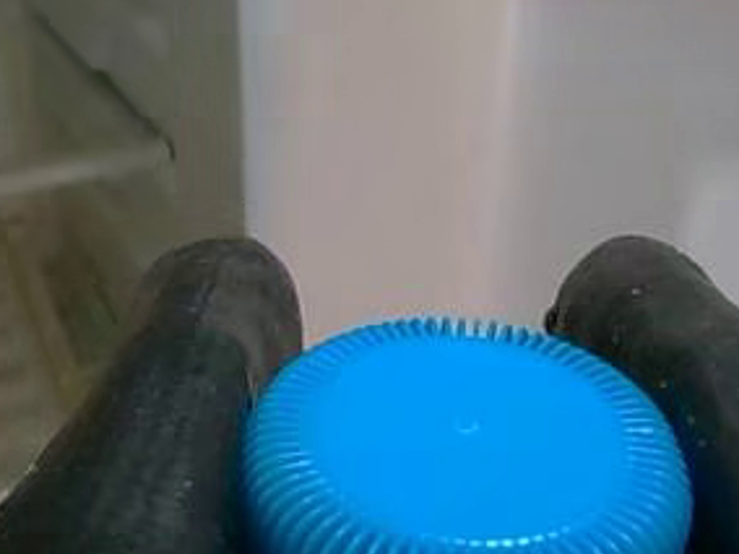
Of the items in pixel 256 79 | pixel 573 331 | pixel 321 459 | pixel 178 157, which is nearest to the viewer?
pixel 321 459

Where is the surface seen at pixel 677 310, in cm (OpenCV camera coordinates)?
(2.4, 0.3, 8.3)

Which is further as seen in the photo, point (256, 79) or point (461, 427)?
point (256, 79)

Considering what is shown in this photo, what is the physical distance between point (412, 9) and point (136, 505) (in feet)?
0.496

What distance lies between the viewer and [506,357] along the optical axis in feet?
0.256

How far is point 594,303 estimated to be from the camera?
0.301 feet

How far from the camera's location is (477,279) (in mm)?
243

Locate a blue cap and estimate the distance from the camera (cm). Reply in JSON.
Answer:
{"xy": [464, 534], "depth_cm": 6.3}

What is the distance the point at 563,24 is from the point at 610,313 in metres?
0.135

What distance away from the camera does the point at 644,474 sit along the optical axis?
68 millimetres

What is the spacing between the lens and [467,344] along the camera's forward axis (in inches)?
3.13

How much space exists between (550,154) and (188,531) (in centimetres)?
18.0

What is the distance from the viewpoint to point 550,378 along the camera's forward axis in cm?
7.6

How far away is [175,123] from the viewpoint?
401 millimetres

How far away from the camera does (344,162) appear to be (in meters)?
0.209

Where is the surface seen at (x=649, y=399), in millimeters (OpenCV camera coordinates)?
(20, 9, 77)

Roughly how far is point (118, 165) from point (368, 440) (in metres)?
0.372

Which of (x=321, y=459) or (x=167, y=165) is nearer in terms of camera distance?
(x=321, y=459)
